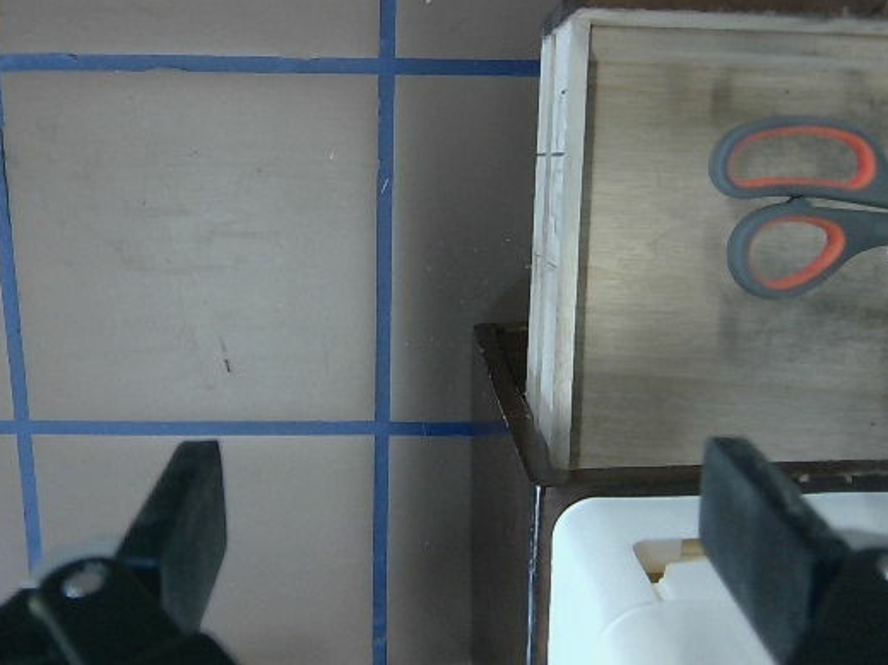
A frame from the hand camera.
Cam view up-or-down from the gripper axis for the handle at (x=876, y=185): up
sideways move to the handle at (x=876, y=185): 21cm right
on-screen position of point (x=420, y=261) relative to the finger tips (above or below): above
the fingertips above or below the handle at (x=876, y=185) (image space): below
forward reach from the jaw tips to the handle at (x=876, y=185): 24cm
